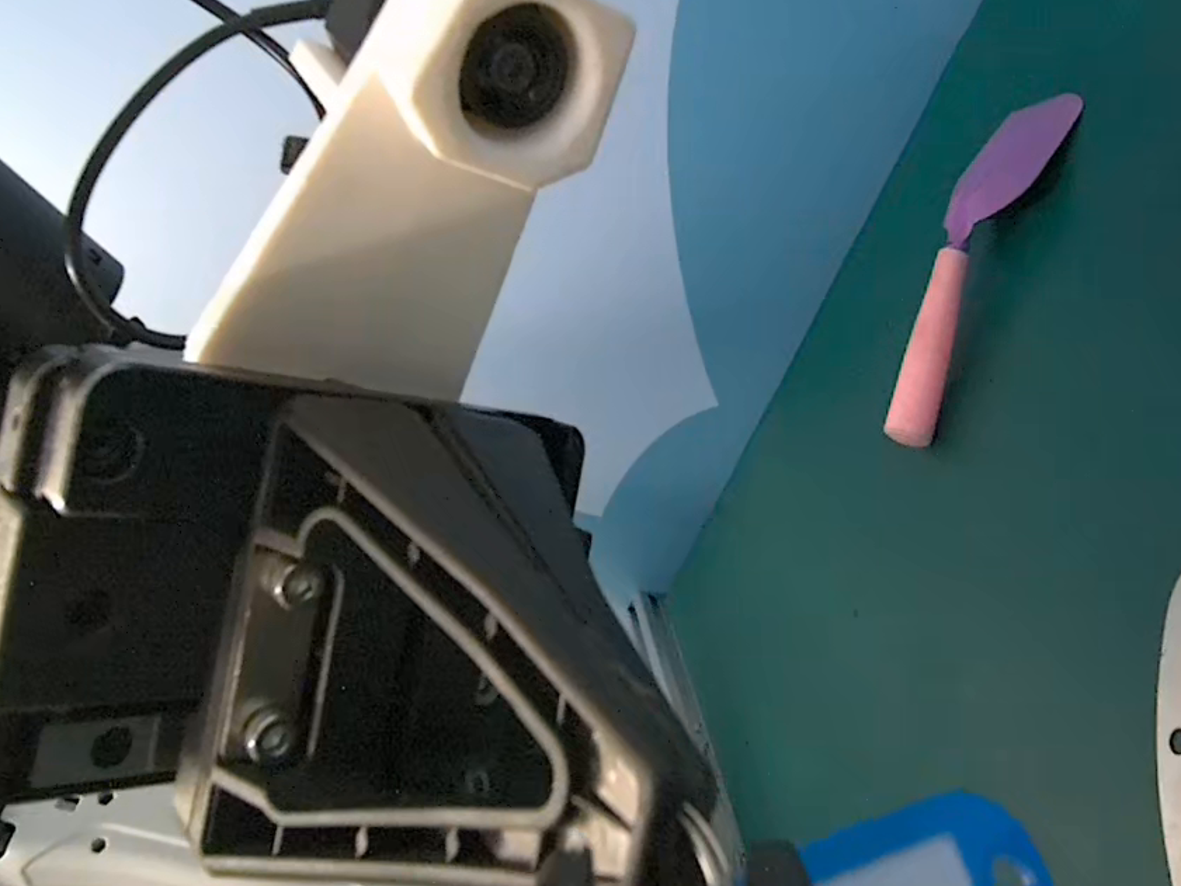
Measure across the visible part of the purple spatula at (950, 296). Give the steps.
Actual span ≈ 20.0 cm
Edge pixels: (887, 436), (1039, 102)
Apparent span = √((1039 - 887)² + (436 - 102)²) = 367 px
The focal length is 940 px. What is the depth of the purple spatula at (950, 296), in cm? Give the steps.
Depth = focal length × actual span / apparent span = 940 × 20.0 / 367 = 51.2 cm
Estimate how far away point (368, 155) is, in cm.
14.5
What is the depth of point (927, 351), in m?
0.51
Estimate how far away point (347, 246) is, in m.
0.15
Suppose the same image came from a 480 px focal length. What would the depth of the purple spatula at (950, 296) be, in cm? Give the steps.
Depth = focal length × actual span / apparent span = 480 × 20.0 / 367 = 26.2 cm
